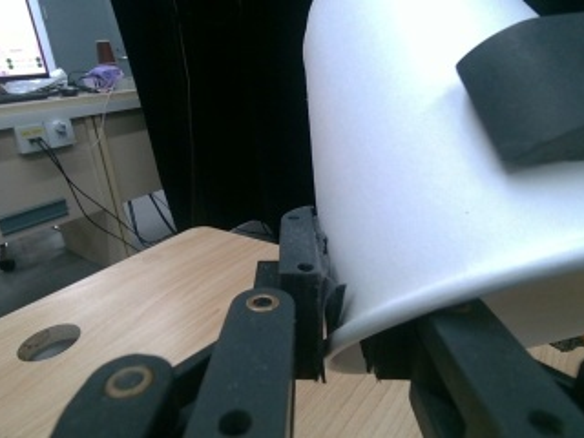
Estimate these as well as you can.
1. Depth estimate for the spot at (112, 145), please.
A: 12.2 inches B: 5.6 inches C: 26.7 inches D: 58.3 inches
D
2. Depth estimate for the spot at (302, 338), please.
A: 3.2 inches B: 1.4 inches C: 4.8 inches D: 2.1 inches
A
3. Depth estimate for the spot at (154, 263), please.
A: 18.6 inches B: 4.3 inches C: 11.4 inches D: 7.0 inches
A
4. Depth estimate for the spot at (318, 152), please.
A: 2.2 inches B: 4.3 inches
B
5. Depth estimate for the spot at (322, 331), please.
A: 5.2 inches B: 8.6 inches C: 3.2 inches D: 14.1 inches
C
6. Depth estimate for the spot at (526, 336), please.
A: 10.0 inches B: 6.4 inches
B
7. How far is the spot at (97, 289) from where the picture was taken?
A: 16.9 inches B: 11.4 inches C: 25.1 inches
A
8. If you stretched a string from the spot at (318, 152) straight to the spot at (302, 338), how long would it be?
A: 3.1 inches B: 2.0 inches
B
